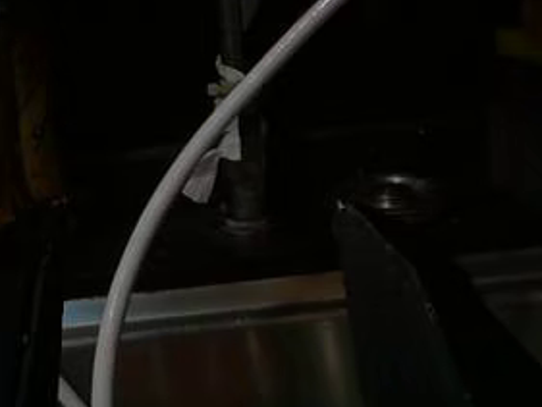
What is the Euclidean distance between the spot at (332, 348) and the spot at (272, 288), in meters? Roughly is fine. 0.05 m.
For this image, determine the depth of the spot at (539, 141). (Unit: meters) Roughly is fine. 0.56 m.
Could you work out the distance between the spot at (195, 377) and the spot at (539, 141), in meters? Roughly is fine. 0.27 m.
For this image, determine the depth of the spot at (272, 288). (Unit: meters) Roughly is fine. 0.53 m.
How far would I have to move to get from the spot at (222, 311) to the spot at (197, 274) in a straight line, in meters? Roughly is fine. 0.03 m.
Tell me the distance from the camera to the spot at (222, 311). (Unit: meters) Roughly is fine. 0.52 m.
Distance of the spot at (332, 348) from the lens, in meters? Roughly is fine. 0.52 m.
